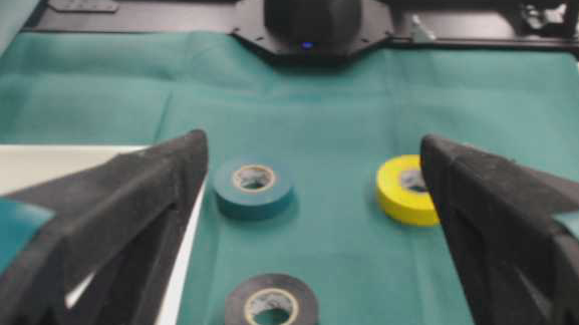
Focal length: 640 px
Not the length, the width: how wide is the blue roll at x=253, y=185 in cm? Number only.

6.7

